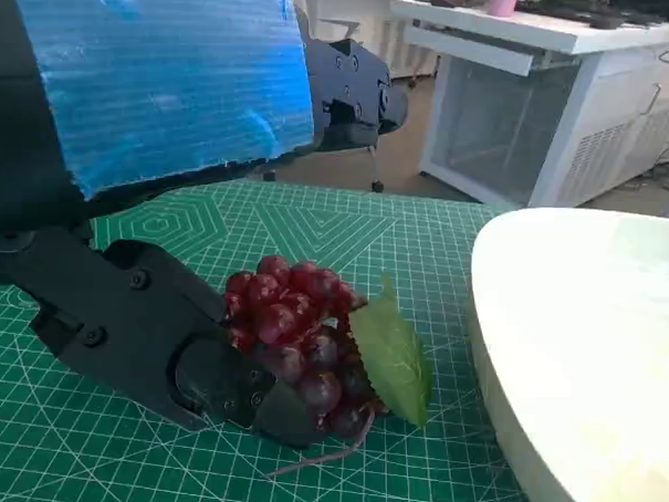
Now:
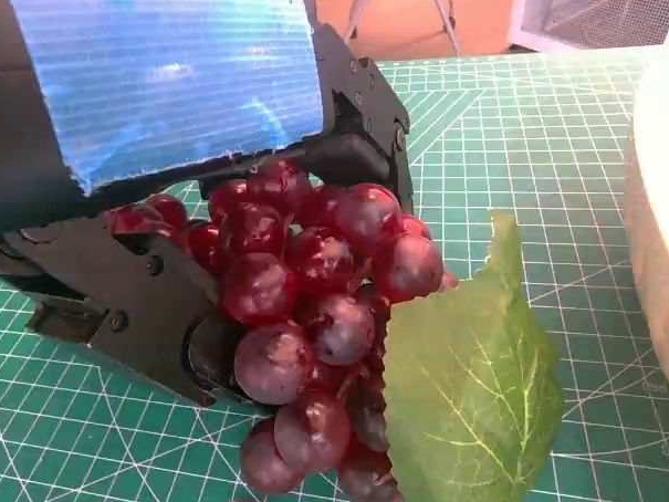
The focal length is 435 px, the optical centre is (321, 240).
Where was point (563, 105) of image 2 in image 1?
[445, 236]
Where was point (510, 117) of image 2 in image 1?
[412, 240]
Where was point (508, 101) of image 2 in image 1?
[411, 228]
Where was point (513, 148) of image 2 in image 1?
[413, 261]
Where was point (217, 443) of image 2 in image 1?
[218, 433]
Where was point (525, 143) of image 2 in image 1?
[421, 258]
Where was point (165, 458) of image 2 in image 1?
[181, 442]
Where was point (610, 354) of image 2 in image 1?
[459, 385]
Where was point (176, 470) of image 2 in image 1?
[190, 449]
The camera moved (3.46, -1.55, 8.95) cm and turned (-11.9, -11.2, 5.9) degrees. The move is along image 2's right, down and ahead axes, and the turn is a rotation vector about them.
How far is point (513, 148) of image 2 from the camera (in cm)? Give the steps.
Same point in image 1: (413, 261)
Lens distortion: small
Without the rotation = (413, 261) rotated by (11.9, 11.2, -5.9) degrees = (506, 153)
Parallax in x = 506 − 513 = -7 px, too small to triangulate
Estimated depth ≈ 21.0 cm
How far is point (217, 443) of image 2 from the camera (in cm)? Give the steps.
Same point in image 1: (218, 433)
Lens distortion: small
Without the rotation = (218, 433) rotated by (11.9, 11.2, -5.9) degrees = (323, 334)
Parallax in y = 334 − 443 = -109 px
Pixels from centre = 334 − 240 = 94 px
Depth = (focal length × move down − pixels from centre × move ahead) / parallax = (435 × (-1.55) − 94 × 8.95) / (-109) = (-674.25 − 841.3) / (-109) = -1515.55 / (-109) = 13.9 cm
